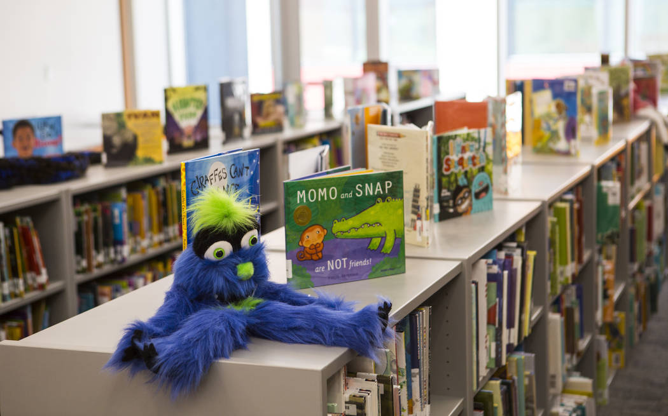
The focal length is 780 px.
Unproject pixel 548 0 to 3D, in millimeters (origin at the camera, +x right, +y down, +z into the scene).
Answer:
(2111, -2039, 7711)

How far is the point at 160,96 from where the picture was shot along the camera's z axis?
6047 millimetres

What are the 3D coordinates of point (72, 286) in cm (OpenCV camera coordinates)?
(-105, 32, 315)

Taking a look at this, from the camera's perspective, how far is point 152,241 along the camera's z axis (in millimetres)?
3639

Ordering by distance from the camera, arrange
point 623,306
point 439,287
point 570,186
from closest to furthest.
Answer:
point 439,287, point 570,186, point 623,306

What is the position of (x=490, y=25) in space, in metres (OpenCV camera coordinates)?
(1.48, -1.74, 7.45)

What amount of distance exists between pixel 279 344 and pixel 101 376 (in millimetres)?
324

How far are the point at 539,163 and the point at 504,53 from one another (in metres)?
4.42

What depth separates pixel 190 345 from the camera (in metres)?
1.33

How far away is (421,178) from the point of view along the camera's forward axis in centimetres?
209

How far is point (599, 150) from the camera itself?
11.9 feet

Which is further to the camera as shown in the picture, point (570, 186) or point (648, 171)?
point (648, 171)

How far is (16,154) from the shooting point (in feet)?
10.7

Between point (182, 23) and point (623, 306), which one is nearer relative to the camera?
point (623, 306)

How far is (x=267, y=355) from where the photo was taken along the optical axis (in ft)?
4.46

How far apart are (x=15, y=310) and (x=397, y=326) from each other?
77.7 inches

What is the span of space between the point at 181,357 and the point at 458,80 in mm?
6745

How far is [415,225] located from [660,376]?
2.33m

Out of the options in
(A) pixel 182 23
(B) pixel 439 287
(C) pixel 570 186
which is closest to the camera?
(B) pixel 439 287

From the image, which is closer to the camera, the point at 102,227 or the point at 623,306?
the point at 102,227

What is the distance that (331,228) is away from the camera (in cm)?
173

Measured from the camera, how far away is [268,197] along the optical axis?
452 centimetres

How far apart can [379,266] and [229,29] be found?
5540 millimetres
